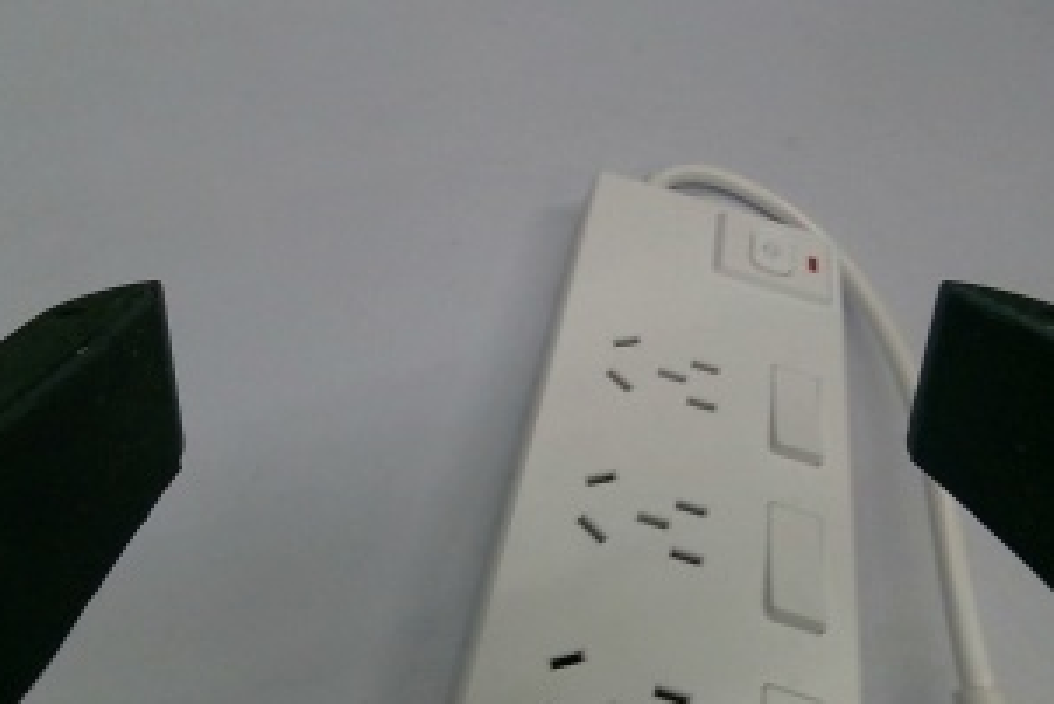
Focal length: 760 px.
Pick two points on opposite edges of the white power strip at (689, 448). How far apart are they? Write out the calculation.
Physical size ≈ 8.9 cm
Edges: (527, 448), (849, 448)
Apparent size = 849 − 527 = 322 px
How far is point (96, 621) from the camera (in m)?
0.176
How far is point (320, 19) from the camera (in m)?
0.332
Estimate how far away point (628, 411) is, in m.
0.203
